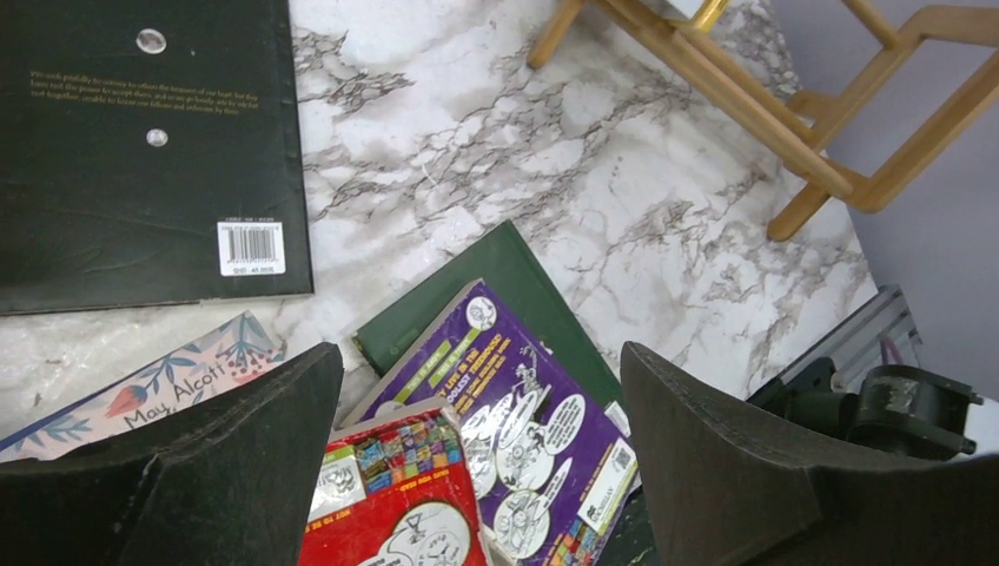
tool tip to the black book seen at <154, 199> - 0.239 meters
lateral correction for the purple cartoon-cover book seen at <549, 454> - Right 0.039 meters
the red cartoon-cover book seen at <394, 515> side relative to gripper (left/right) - Left
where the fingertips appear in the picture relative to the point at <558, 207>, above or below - Below
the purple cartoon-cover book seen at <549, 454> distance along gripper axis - 0.058 meters
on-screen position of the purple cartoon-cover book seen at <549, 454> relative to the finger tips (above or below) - Below
